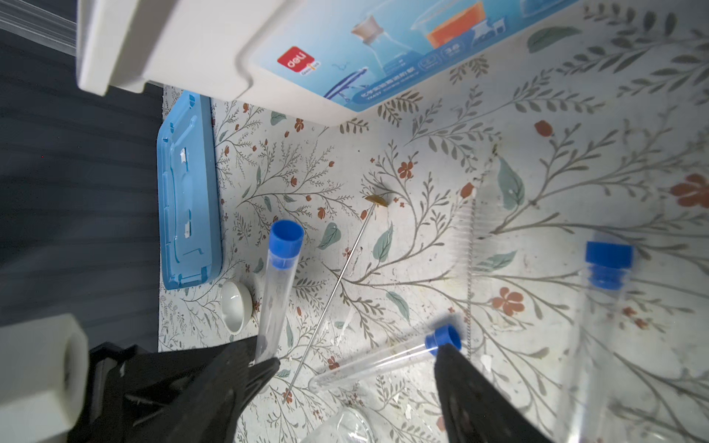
> How far back from the lens is the point at (403, 35) in centimeters?
From the viewpoint of this photo, the point at (403, 35) is 12.6 centimeters away.
> What's the camera's distance to the point at (435, 174) in centimeters?
The picture puts the point at (435, 174) at a depth of 18.0 centimeters.
> Report the depth value at the point at (407, 261). [centimeters]
Seen from the camera, the point at (407, 261) lies at a depth of 19.2 centimeters.
